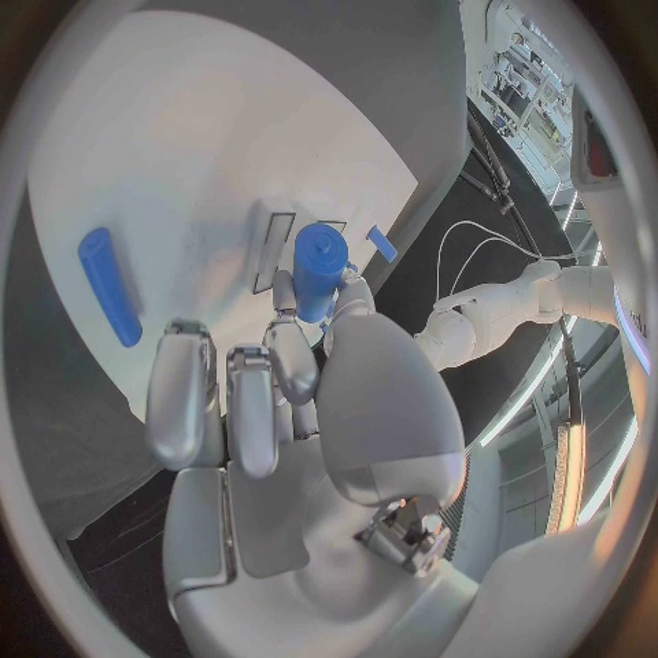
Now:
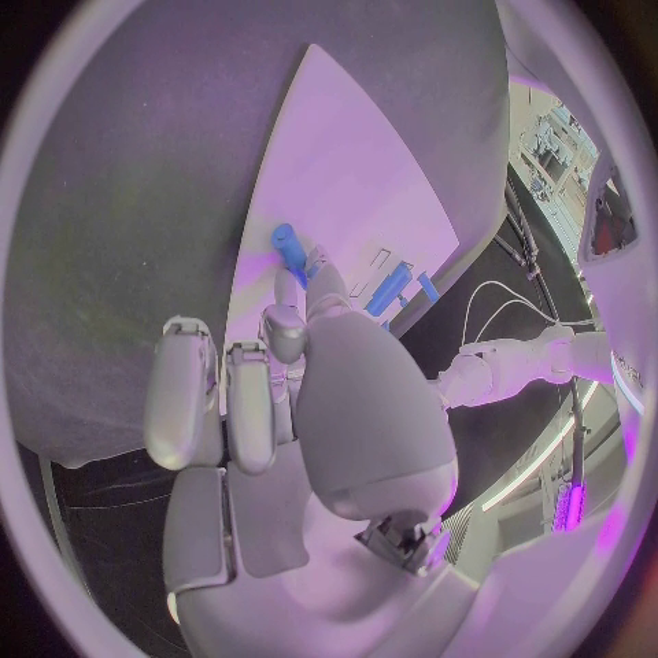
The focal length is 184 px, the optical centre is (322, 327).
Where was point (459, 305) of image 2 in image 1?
[429, 253]
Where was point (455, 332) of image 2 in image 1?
[427, 285]
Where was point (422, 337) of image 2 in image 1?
[394, 296]
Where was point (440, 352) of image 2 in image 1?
[413, 312]
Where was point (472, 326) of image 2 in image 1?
[445, 275]
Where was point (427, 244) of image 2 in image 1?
[367, 193]
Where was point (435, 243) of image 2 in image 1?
[380, 189]
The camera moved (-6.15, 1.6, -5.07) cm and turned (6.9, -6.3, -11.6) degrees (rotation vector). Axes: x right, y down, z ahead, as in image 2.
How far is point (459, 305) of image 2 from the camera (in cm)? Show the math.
Match in image 1: (429, 253)
Lens distortion: too large to triangulate
Estimated depth: about 63.7 cm
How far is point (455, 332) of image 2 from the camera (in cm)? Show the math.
Match in image 1: (427, 285)
Lens distortion: too large to triangulate
Estimated depth: about 65.9 cm
